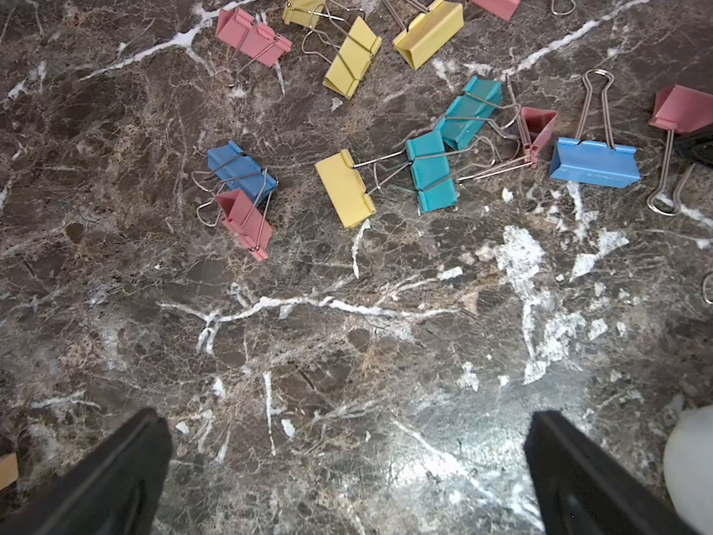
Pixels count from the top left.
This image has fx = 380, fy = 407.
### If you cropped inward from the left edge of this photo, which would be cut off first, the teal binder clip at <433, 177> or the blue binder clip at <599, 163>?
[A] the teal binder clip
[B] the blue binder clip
A

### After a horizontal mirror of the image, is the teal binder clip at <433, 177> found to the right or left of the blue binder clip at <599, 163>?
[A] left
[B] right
B

